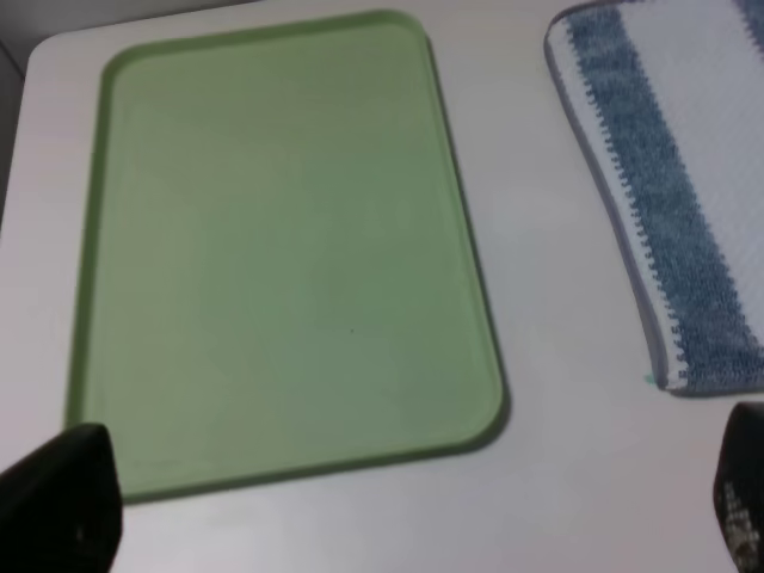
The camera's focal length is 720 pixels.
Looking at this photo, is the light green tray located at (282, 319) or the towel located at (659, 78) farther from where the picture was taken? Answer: towel
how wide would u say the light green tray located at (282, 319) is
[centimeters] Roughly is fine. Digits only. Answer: 25
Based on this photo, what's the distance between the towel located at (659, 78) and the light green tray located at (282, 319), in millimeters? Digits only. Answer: 320
